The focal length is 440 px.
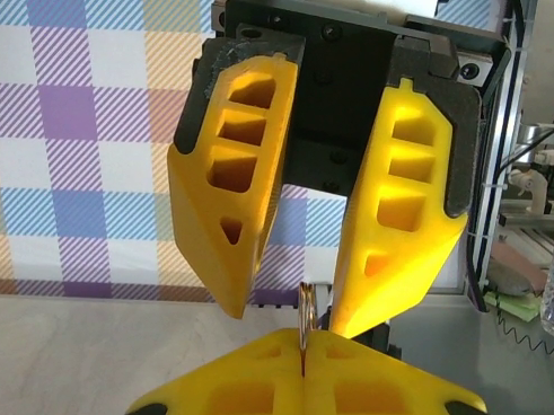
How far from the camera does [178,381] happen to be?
7.3cm

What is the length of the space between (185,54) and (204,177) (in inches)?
25.47

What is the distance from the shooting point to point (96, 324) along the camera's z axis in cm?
69.2

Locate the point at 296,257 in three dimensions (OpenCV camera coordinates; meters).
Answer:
(0.035, 0.089, 0.800)

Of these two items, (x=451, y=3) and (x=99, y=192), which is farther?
(x=99, y=192)

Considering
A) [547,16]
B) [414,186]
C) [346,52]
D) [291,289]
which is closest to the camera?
[414,186]

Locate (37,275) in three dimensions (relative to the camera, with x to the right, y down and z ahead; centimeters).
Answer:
(-43.9, 12.5, 83.8)

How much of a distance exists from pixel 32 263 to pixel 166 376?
0.405m

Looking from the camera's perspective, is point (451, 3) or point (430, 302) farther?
point (430, 302)

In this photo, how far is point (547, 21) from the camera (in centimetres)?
320.8

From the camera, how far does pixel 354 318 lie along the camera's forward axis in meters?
0.094

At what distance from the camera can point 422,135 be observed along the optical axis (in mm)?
115

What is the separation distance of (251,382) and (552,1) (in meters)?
4.035

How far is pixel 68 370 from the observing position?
23.40 inches

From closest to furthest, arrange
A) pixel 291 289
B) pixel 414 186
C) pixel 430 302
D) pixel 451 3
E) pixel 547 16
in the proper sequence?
pixel 414 186 < pixel 451 3 < pixel 430 302 < pixel 291 289 < pixel 547 16

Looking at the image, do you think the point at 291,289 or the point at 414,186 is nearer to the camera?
the point at 414,186

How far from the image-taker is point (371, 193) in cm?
10.2

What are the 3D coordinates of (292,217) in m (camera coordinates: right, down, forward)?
(0.028, 0.016, 0.770)

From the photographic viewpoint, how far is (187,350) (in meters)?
0.637

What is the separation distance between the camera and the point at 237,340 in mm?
661

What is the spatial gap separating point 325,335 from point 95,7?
733mm

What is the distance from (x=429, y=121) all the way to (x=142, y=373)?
576 mm

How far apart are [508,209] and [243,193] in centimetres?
123.9
